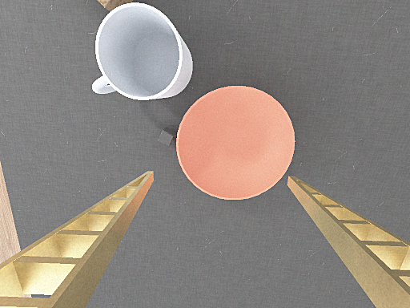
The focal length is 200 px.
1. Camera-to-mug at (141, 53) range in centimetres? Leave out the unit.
29.6
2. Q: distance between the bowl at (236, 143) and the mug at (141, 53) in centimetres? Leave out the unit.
19.4
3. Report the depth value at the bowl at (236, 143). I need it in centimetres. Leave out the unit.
32.7
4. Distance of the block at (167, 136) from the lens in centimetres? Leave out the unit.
30.4
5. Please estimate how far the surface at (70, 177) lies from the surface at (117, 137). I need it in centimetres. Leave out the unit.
12.0
